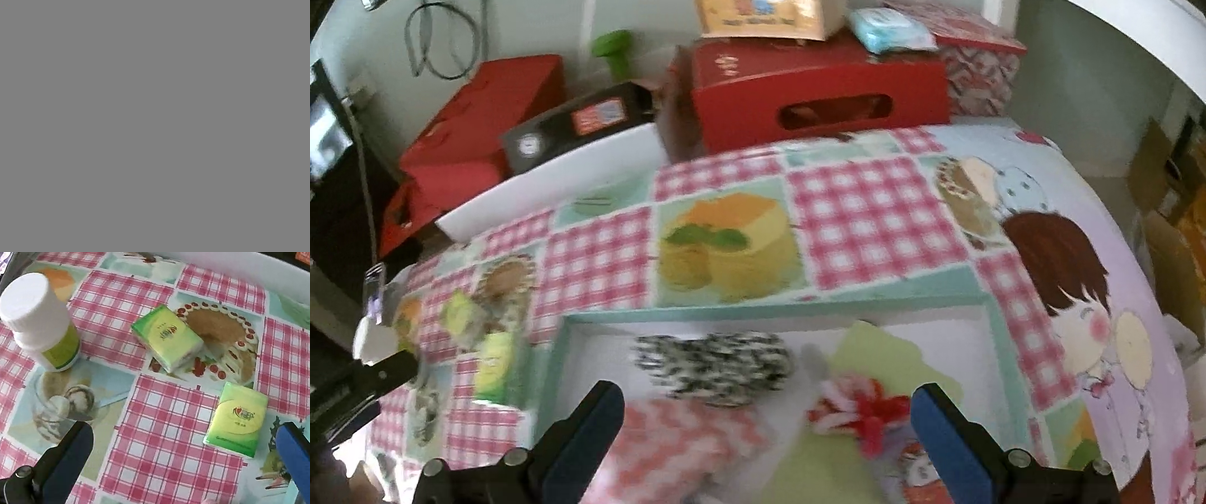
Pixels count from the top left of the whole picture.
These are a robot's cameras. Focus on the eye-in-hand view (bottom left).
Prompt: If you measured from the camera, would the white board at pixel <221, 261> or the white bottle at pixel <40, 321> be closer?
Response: The white bottle.

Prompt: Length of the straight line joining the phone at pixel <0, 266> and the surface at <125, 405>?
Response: 29.3cm.

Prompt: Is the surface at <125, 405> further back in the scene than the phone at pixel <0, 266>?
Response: No.

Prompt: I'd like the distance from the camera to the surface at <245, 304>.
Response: 26.6cm.

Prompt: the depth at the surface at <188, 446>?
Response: 20.3cm.

